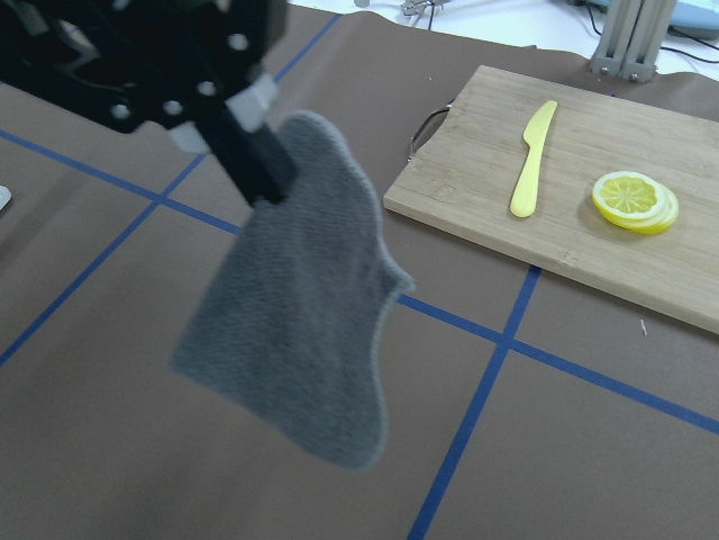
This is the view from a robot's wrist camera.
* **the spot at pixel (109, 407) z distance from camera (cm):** 44
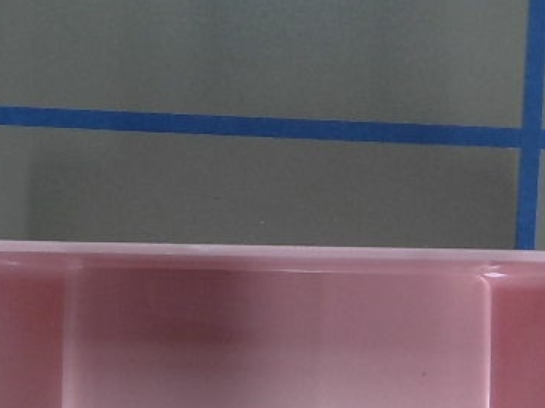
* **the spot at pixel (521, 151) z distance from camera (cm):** 37
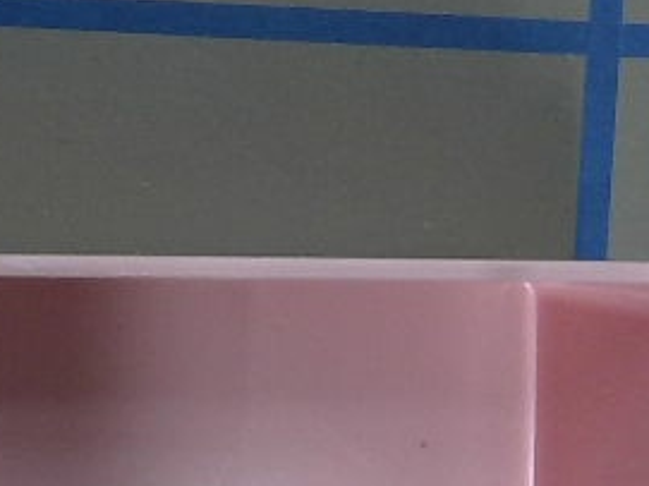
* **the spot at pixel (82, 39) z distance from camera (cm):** 32
